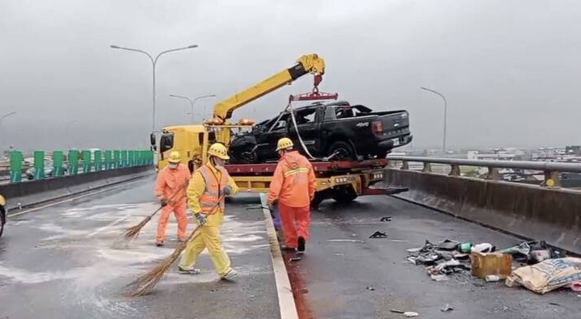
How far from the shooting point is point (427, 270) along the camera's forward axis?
776cm

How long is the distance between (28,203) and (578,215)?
15288 millimetres

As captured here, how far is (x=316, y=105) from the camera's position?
53.7 feet

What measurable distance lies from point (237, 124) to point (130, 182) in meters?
15.9

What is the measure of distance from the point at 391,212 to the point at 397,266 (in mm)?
6449

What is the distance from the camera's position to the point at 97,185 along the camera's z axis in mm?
27430

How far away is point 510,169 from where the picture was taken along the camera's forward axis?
11426mm

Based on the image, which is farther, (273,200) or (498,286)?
(273,200)

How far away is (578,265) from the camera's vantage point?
6.85 metres

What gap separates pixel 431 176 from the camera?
15.7 m

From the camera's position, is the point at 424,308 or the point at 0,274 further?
the point at 0,274

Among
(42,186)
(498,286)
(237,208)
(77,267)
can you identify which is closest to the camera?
(498,286)

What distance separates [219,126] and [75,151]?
10.9m

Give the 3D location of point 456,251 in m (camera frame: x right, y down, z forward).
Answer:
(2.34, 1.30, 8.61)

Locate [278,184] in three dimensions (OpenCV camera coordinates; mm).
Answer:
(-177, 365, 8870)

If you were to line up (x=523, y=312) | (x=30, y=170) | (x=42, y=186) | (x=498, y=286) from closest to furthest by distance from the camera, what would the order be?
(x=523, y=312) → (x=498, y=286) → (x=42, y=186) → (x=30, y=170)

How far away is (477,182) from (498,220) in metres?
1.47

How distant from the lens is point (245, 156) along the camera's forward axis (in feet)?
58.4

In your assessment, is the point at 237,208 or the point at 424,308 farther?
the point at 237,208

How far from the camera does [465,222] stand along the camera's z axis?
484 inches

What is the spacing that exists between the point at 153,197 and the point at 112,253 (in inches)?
453

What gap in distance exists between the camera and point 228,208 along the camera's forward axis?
1607 centimetres

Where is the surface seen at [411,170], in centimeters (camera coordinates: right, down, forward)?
(361, 34, 1814)
